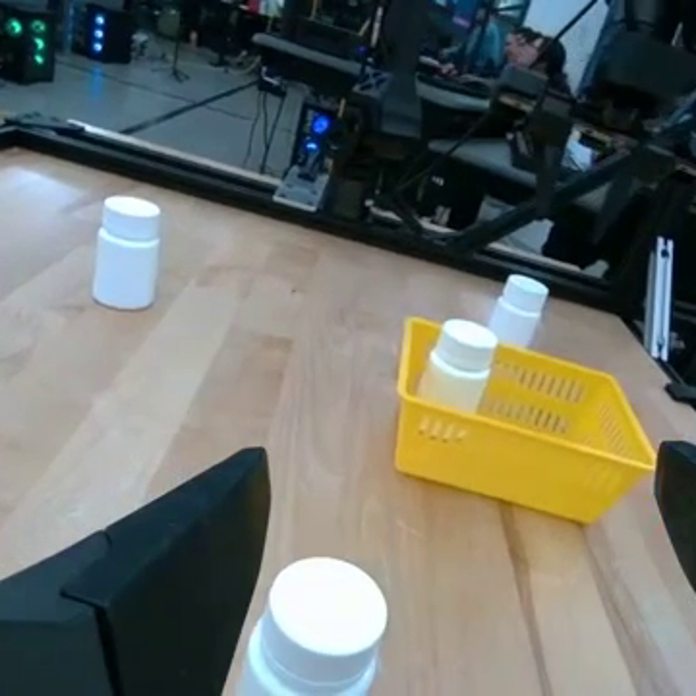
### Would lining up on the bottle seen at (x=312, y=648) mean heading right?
No

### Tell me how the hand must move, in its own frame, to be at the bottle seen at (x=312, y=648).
Left 3.4 centimetres, down 7.7 centimetres, forward 3.5 centimetres

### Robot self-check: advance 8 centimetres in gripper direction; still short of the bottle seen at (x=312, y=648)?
No

